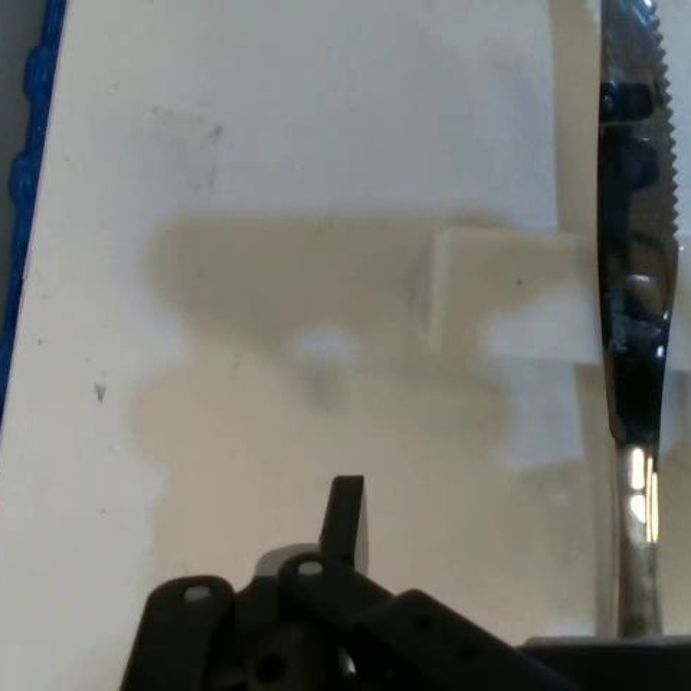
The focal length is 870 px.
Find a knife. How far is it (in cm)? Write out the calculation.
Position in the image: (637, 202)
Edge pixels: (601, 318), (670, 318)
Span in pixels = 670 − 601 = 69 px
Real span ≈ 1.5 cm
Distance from the camera = focal length × real span / span in pixels = 870 × 1.5 / 69 = 18.9 cm
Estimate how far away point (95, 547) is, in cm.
24.8
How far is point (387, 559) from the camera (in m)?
0.24
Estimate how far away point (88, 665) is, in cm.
25.4
